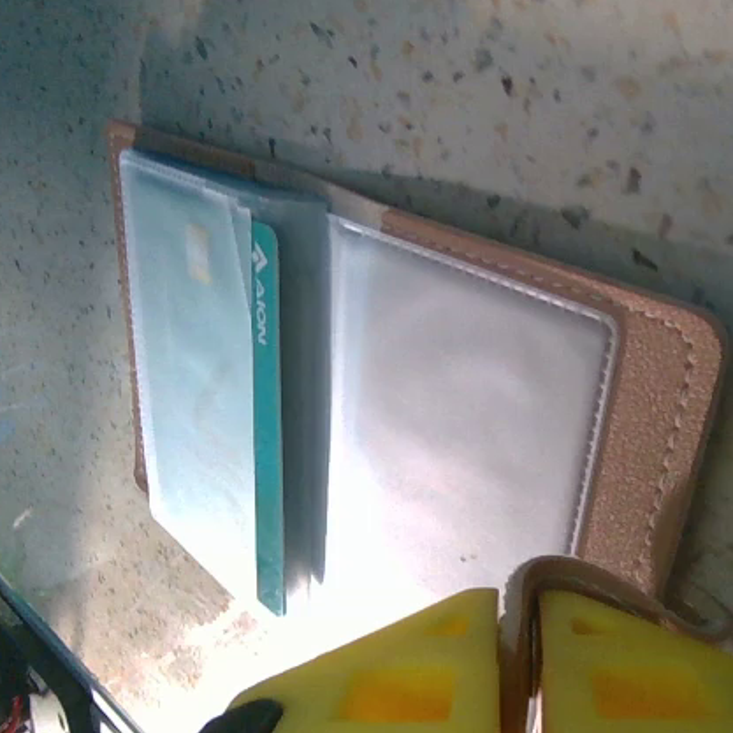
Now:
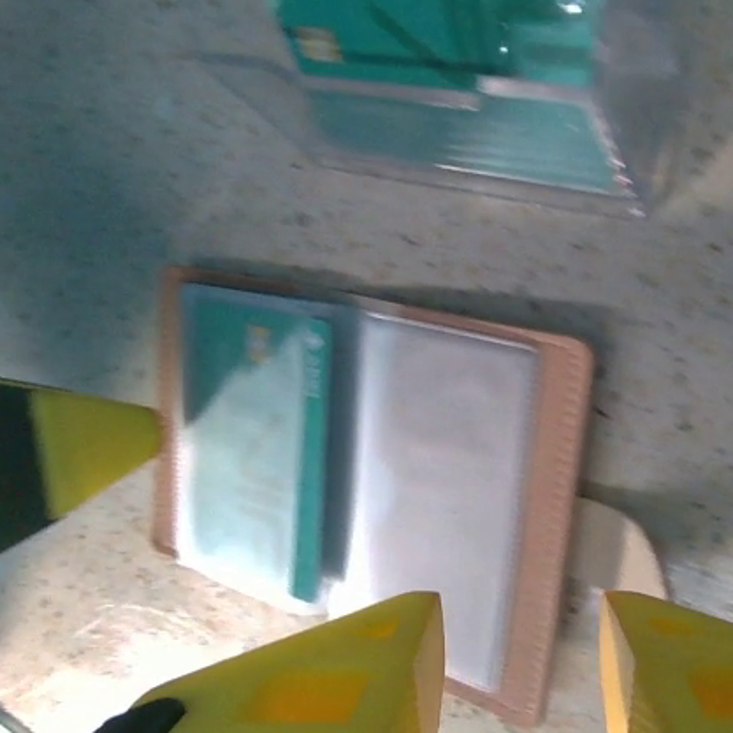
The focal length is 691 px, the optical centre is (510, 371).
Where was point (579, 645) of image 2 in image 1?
hidden
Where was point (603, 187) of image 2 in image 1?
out of view
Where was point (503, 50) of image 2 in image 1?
out of view
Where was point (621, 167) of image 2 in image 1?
out of view
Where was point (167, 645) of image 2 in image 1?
[196, 631]
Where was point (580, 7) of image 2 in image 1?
out of view
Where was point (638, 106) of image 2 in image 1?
out of view
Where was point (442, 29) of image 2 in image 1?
out of view
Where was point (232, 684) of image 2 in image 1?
on the gripper
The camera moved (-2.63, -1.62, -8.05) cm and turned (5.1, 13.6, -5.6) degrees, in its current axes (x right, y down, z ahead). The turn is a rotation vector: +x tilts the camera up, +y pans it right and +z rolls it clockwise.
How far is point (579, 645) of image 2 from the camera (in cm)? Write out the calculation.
In image 1: hidden, so can't triangulate
Depth ≈ 18.4 cm
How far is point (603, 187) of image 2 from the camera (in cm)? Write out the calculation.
In image 1: out of view, so can't triangulate
Depth ≈ 16.6 cm
